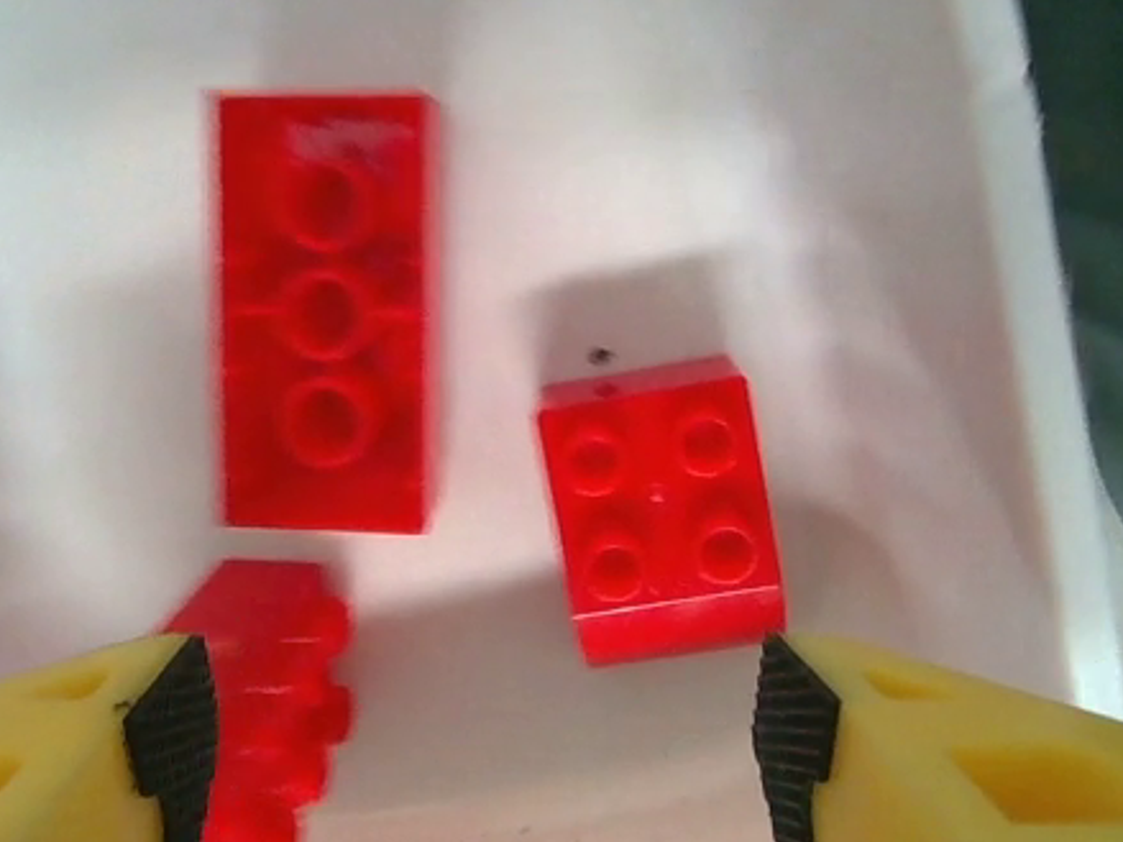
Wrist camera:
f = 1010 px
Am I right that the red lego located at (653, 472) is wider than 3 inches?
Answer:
No
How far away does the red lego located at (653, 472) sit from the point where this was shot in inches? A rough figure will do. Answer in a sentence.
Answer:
Its depth is about 6 inches.
